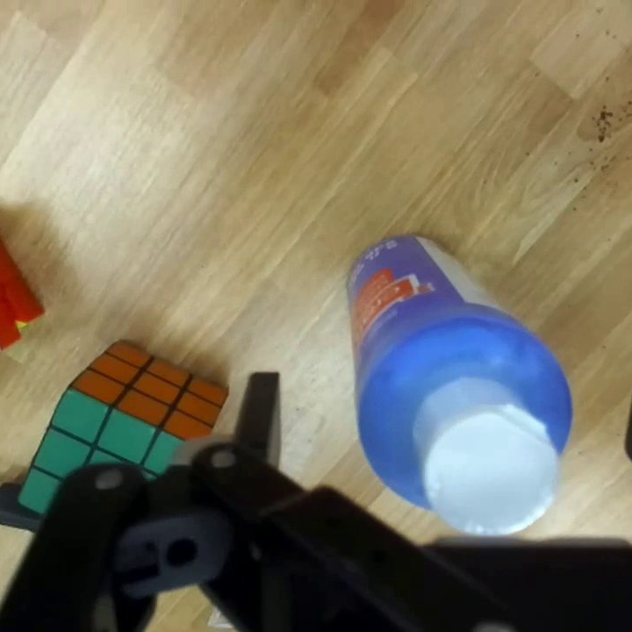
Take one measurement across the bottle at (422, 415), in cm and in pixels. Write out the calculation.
Physical size ≈ 4.8 cm
Opposite edges: (372, 469), (515, 318)
Size in the image = √((515 - 372)² + (469 - 318)²) = 208 px
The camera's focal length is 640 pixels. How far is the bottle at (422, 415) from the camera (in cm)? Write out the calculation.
Depth = focal length · physical size / size in the image = 640 · 4.8 / 208 = 14.8 cm
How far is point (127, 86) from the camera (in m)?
0.257
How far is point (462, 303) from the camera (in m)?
0.152
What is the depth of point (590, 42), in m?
0.253
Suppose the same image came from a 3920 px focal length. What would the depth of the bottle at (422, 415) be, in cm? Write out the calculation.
Depth = focal length · physical size / size in the image = 3920 · 4.8 / 208 = 90.5 cm
